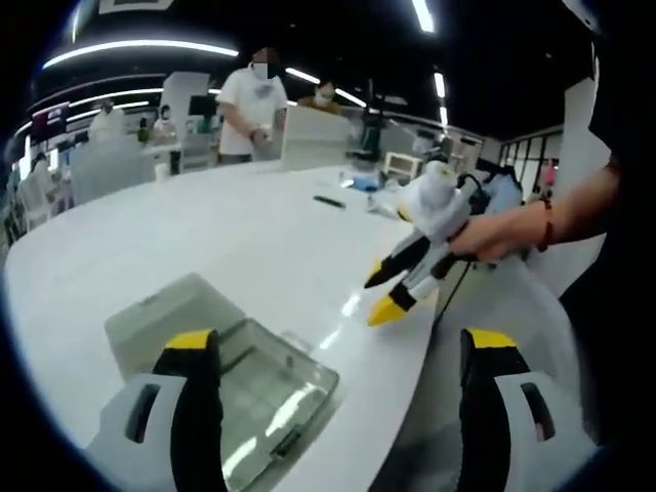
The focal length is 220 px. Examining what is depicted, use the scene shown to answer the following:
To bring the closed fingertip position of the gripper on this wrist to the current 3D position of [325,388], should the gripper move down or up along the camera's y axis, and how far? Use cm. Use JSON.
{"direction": "down", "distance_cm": 10.7}

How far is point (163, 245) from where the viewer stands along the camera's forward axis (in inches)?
13.79

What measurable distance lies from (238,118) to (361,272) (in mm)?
1233

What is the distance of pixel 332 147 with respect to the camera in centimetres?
139.2

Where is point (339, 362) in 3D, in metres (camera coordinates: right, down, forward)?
(0.003, 0.145, 0.227)

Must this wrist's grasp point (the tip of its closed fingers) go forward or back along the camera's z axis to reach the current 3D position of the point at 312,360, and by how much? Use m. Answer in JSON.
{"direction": "forward", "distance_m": 0.056}

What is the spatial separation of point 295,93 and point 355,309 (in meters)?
4.987

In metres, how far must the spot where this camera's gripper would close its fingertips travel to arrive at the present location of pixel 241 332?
0.135

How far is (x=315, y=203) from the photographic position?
70.8 cm

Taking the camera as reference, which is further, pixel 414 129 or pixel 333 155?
pixel 414 129

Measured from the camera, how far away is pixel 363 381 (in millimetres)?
206

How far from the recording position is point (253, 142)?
1252mm

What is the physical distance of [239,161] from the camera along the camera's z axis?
1.295 meters

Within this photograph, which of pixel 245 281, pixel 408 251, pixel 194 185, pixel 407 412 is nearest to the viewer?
pixel 407 412

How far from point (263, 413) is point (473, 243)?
0.282 m

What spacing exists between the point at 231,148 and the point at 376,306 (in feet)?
4.610

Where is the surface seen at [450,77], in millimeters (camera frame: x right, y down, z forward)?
(2135, -3043, 2851)

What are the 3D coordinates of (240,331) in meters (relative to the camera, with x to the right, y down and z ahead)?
(-0.103, 0.098, 0.200)

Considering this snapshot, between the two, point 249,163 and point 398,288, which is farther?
point 249,163

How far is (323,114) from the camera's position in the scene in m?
1.171

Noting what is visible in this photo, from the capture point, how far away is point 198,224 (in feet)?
1.487

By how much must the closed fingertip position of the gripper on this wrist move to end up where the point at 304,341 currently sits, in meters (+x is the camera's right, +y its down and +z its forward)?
(-0.037, 0.077, 0.122)

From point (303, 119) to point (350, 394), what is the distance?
120.1 cm

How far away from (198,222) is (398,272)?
467 mm

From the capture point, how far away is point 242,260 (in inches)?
14.52

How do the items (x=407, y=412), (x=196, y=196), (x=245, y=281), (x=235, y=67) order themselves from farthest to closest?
1. (x=235, y=67)
2. (x=196, y=196)
3. (x=245, y=281)
4. (x=407, y=412)

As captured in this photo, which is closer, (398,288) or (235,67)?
(398,288)
